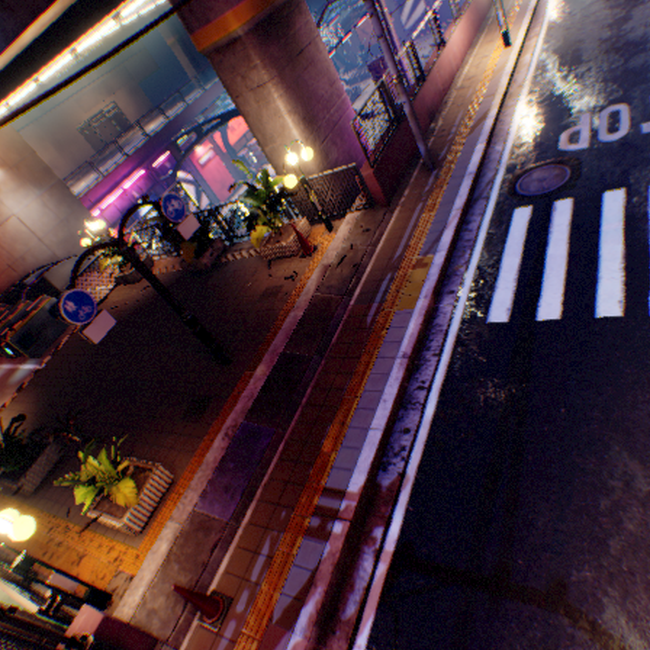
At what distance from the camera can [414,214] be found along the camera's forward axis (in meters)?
10.7

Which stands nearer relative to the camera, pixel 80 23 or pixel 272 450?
pixel 272 450

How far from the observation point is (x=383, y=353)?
7.92 metres

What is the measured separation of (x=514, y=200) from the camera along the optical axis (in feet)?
31.5

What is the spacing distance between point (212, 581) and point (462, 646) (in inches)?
134

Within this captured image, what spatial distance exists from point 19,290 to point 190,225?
14707mm

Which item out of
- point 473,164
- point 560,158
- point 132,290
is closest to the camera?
point 560,158

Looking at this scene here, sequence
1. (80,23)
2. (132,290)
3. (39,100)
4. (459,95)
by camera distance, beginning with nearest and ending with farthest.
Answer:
(39,100), (80,23), (459,95), (132,290)

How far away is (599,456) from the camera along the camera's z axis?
17.4ft

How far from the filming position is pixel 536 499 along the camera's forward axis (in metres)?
5.30

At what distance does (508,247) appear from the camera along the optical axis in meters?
8.65

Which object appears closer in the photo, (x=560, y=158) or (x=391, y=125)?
(x=560, y=158)

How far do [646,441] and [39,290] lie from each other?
20035 millimetres

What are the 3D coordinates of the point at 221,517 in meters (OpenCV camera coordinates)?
(-1.55, 2.88, 6.94)

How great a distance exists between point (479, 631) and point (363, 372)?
4.02m

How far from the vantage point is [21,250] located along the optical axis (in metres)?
21.9

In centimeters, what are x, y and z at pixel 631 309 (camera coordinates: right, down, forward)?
(431, -21, 647)

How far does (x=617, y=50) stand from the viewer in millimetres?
12133

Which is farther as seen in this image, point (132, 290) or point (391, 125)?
point (132, 290)

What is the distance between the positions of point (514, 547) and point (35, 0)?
14.3 metres

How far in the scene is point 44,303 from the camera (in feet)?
50.3

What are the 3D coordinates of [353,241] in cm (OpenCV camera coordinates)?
(67, -193, 1079)

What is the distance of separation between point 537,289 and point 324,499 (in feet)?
15.6
